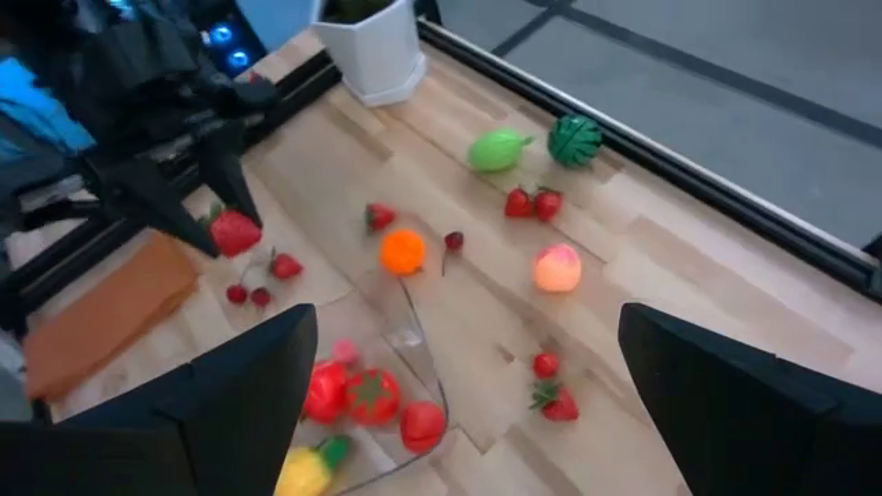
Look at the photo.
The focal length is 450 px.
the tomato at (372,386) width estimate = 50 millimetres
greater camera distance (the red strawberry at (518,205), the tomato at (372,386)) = The red strawberry
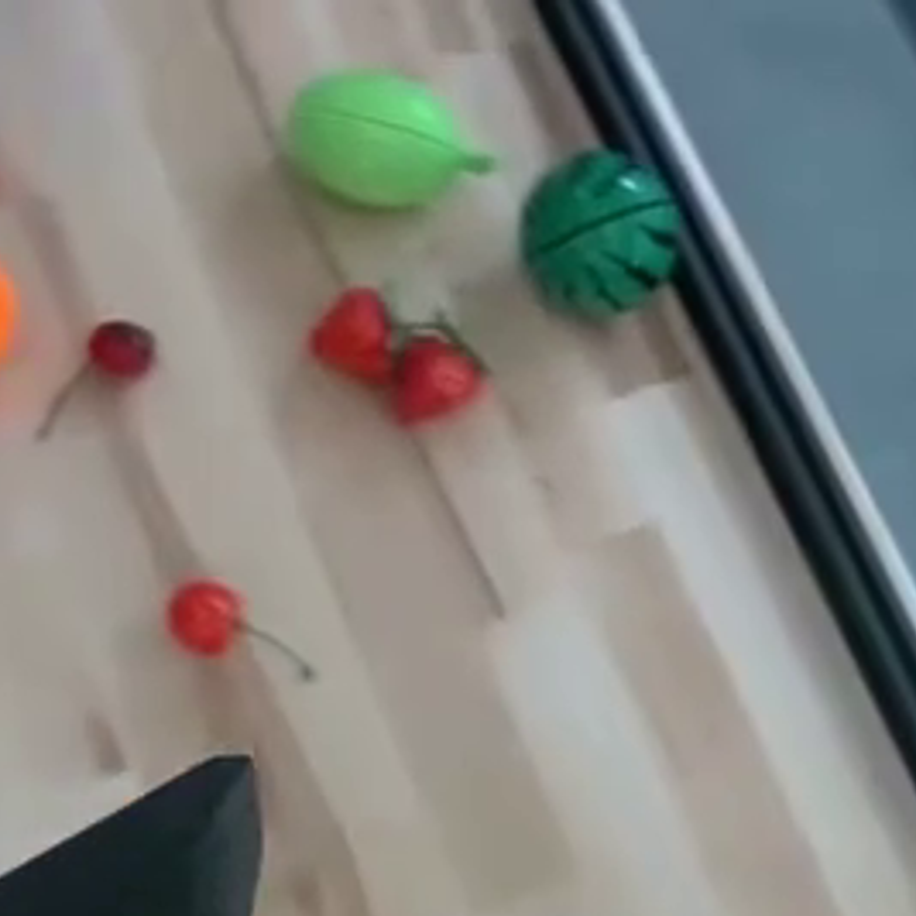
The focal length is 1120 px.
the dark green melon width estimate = 60 millimetres
